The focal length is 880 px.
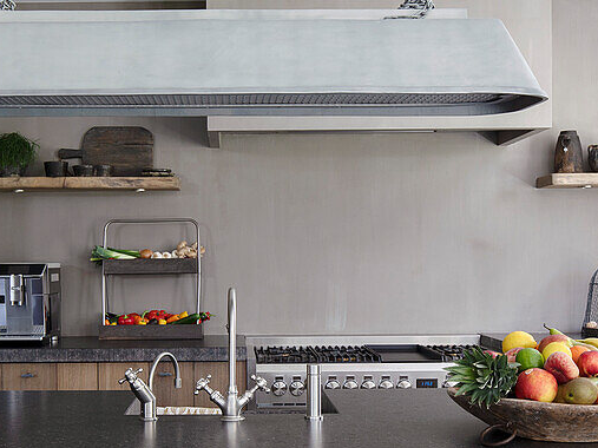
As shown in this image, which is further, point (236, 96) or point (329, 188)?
point (329, 188)

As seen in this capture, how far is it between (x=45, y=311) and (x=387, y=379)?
1.59m

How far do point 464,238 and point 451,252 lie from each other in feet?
0.32

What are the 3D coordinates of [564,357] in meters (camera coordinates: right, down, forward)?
(0.58, 0.30, 1.98)

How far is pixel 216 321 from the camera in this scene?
452 cm

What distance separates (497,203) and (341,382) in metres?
1.47

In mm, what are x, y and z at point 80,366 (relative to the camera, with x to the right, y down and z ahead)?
(-963, 625, 3769)

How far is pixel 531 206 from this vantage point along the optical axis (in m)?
4.68

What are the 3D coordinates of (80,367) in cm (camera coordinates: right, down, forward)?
(-96, 63, 377)

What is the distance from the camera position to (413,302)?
459 cm

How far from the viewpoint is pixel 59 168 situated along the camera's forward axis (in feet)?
14.0

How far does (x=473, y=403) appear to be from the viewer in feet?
6.49

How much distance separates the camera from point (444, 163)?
464 centimetres

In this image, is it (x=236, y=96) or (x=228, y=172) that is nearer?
(x=236, y=96)

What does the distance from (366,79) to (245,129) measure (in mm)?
2272

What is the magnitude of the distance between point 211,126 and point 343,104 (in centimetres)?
196

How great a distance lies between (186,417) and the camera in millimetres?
2261

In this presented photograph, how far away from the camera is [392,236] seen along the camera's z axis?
4.61 m

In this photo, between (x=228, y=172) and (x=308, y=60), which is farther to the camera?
(x=228, y=172)

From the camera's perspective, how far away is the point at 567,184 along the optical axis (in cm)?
442

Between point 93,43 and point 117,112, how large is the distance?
1.06 ft
